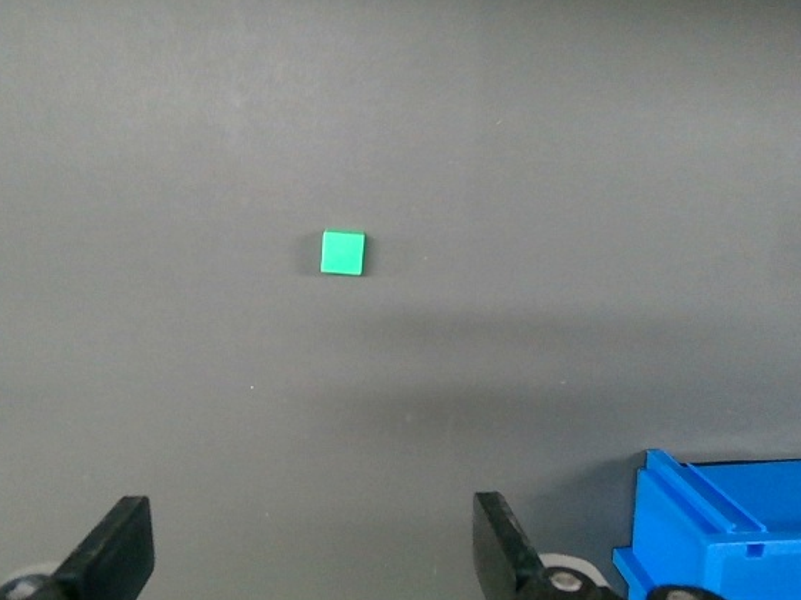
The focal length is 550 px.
Give me the width of the green cube, please.
Answer: 3.6 cm
Depth to the green cube, please.
Answer: 49.2 cm
